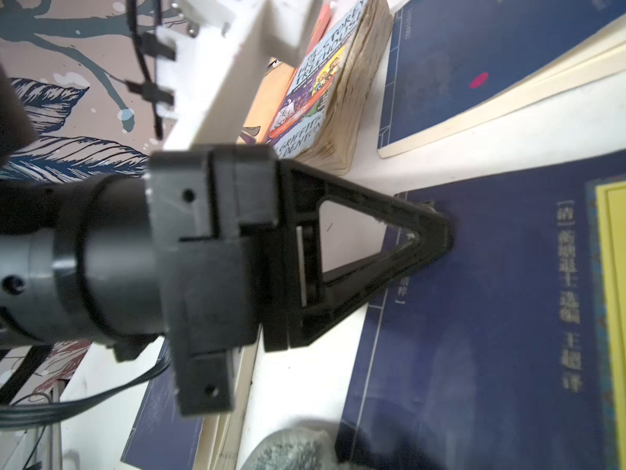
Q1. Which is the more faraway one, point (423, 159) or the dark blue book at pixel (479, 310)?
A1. That would be point (423, 159).

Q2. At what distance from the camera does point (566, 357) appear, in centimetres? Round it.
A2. 8 cm or so.

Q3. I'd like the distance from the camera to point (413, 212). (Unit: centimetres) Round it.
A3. About 10 cm.

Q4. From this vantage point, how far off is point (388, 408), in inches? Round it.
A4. That's 4 in.

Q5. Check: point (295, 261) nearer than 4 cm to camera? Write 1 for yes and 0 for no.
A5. 0

